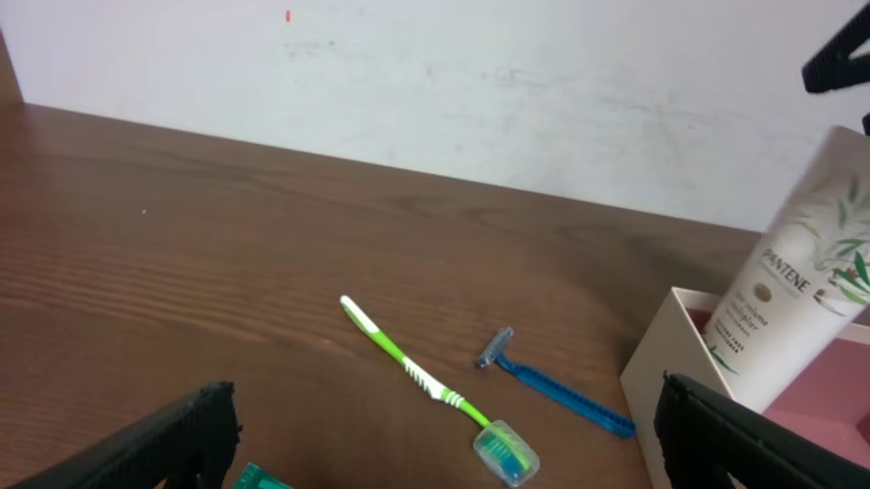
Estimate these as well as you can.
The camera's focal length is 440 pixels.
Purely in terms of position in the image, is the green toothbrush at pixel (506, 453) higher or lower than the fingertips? Lower.
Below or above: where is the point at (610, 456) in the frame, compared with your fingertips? Below.
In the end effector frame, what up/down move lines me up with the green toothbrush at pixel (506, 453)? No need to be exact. 152 mm down.
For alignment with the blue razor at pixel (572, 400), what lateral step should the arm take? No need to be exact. 96 mm to the right.
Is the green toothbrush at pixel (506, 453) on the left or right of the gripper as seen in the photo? Right.
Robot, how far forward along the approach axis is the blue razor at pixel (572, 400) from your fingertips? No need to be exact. 163 mm.
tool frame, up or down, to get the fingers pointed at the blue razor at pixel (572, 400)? Down.
